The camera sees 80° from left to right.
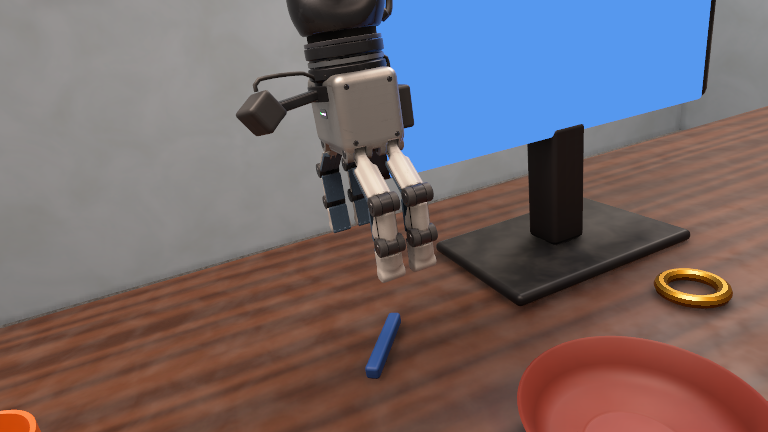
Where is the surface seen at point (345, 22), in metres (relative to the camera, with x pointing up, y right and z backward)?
(0.141, -0.028, -0.336)

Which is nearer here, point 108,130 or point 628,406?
point 628,406

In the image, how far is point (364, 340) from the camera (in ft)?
1.892

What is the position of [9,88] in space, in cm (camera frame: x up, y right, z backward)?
(58.7, -172.5, -212.6)

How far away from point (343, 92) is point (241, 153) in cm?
241.7

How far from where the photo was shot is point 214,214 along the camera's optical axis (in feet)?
8.682

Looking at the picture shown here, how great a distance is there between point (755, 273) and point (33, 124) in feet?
8.951

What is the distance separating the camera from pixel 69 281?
2445 millimetres

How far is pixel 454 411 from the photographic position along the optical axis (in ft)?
1.474

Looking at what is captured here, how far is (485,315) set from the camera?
590mm

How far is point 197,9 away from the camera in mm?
2334

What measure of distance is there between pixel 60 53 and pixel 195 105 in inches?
24.24

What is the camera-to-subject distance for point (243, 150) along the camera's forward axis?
2612mm

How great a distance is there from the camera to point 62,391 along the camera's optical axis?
56.7cm

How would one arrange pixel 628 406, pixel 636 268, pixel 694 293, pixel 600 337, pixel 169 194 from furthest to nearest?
pixel 169 194, pixel 636 268, pixel 694 293, pixel 600 337, pixel 628 406

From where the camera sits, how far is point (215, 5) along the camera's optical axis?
2.360m

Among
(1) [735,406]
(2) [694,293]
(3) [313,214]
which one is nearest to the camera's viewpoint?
(1) [735,406]

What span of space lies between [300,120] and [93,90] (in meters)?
1.031

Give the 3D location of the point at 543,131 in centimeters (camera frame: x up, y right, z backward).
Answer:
(11.5, 21.7, -62.9)

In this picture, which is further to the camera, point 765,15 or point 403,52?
point 765,15

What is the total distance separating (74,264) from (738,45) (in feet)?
15.167

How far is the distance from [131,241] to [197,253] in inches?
13.54

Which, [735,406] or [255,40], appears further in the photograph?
[255,40]
